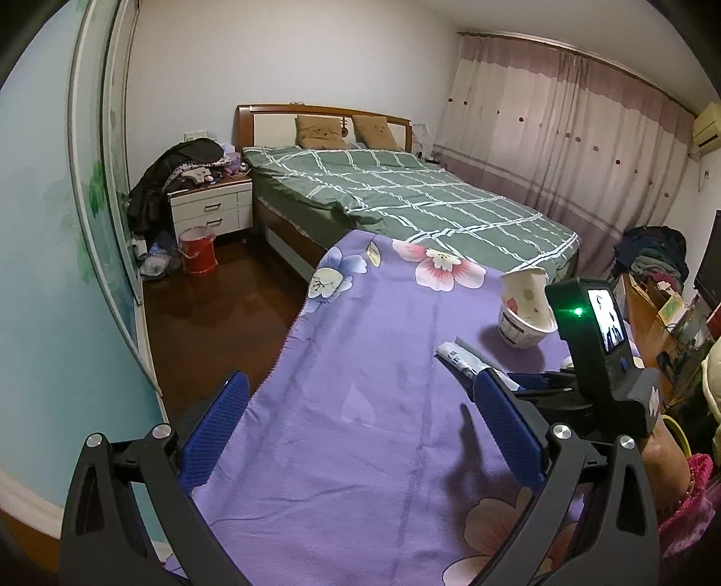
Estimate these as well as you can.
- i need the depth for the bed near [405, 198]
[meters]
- 1.411 meters.
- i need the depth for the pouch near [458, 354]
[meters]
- 0.288 meters.
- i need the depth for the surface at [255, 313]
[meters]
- 1.350 meters.
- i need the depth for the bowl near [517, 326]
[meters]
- 0.301 meters.
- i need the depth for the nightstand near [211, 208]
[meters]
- 1.541 meters.
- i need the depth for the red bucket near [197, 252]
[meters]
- 1.411 meters.
